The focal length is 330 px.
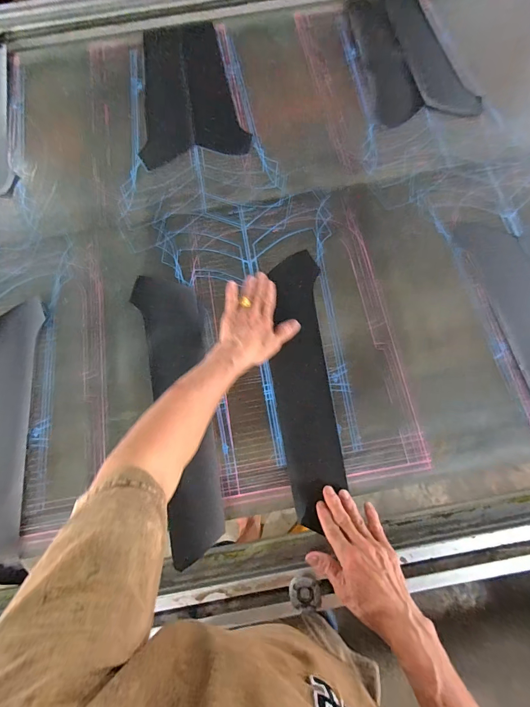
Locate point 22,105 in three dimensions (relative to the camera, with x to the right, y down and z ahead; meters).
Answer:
(-0.518, -0.531, 0.696)

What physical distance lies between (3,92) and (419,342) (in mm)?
994

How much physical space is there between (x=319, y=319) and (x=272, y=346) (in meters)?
0.10

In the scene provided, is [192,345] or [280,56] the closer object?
[192,345]

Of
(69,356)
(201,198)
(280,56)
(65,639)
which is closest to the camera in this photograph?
(65,639)

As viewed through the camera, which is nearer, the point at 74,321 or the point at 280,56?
the point at 74,321

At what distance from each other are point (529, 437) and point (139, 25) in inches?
46.17

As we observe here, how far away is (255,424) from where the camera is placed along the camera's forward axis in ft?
1.71

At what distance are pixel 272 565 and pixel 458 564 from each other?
25.8 centimetres

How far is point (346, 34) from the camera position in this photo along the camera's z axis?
0.74 metres

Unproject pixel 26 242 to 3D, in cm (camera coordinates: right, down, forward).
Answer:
(-44.5, -20.8, 60.8)

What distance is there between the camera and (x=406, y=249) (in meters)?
0.59

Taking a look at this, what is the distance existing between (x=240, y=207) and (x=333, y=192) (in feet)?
0.61

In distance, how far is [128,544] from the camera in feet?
0.79

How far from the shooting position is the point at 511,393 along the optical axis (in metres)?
0.52

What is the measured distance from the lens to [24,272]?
0.60m

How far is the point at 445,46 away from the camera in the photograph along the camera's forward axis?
2.430 ft

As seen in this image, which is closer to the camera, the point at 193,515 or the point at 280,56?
the point at 193,515

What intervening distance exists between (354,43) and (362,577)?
1038mm

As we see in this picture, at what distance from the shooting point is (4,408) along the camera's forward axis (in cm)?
53.2

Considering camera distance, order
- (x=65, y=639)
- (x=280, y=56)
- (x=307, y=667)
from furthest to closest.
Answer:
(x=280, y=56) > (x=307, y=667) > (x=65, y=639)

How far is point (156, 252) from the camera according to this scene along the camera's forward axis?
0.61 metres

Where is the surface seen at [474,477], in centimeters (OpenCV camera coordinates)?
(73.5, 43.4, 114.0)
